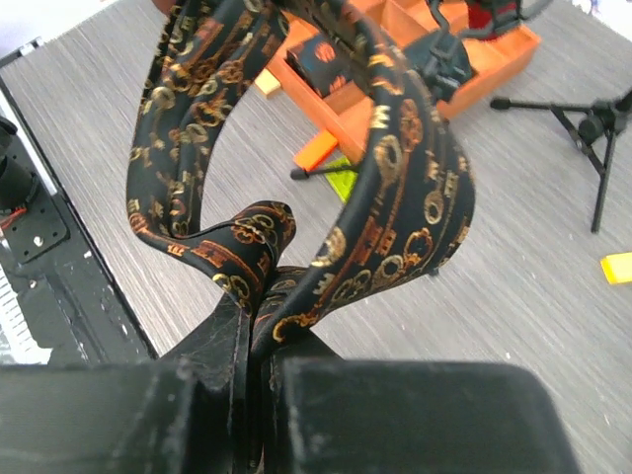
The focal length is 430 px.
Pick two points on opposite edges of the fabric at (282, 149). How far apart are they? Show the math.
Actual span ≈ 8.5 cm
Endpoints: (137, 234), (415, 73)
Apparent span = sqrt((415 - 137)^2 + (234 - 73)^2) = 321 px
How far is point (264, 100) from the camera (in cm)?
56.7
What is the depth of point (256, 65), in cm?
16.0
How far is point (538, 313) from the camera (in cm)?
43.3
